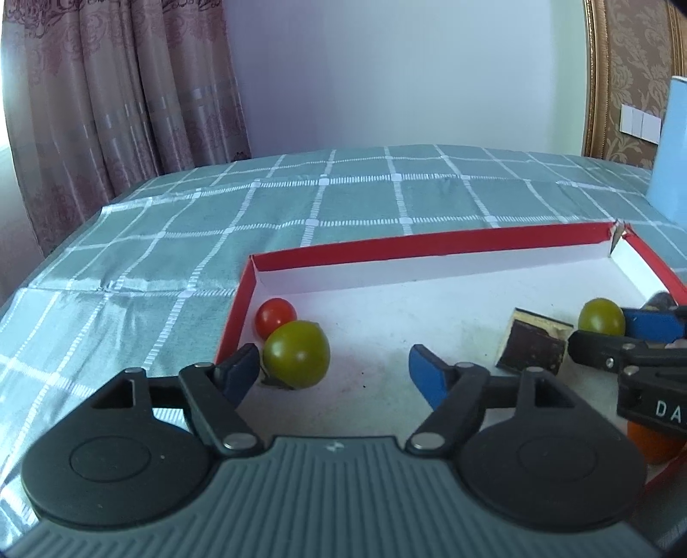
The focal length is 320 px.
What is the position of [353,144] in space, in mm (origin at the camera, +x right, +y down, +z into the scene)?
(68, -466, 1107)

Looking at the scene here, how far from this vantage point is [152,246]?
1.062 ft

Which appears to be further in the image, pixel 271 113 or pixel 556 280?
pixel 271 113

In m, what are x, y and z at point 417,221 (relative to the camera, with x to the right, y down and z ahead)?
(0.081, -0.050, 0.309)

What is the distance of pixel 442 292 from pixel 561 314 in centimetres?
9.1

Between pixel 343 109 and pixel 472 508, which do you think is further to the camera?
pixel 343 109

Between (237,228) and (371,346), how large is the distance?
0.214m

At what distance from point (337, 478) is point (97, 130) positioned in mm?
926

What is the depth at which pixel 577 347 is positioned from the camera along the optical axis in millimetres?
145

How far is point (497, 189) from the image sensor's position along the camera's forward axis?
0.362 metres

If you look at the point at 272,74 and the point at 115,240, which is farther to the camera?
the point at 272,74

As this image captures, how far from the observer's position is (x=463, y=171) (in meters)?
0.413

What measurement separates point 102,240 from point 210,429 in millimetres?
431

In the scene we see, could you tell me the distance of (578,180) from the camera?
1.266ft

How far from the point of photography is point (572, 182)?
14.68 inches

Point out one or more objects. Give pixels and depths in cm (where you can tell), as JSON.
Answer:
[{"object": "red-rimmed white tray", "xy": [430, 253], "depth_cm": 22.0}, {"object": "small red tomato", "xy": [275, 316], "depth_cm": 18.5}, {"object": "orange fruit", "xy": [653, 442]}, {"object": "green tomato", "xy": [296, 354], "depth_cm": 15.3}]

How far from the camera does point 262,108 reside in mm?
1122

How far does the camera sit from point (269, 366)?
15.5 centimetres
